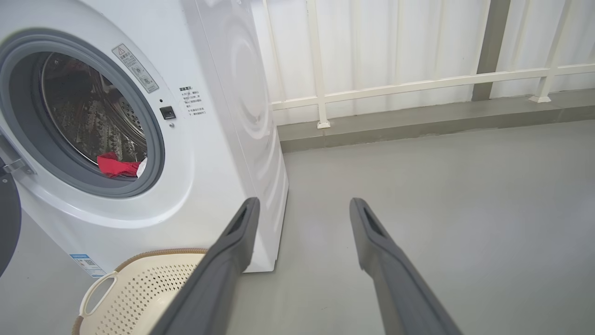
point (432, 230) / the white railing at (418, 83) distance - 78.4cm
point (195, 114) / point (239, 123) distance - 9.6cm
point (264, 150) / point (392, 228) distance - 43.1cm
point (174, 100) / point (197, 202) distance - 20.4cm
distance from camera to the white railing at (418, 83) - 110.4cm
point (264, 150) farther than point (197, 202) by - 14.6cm
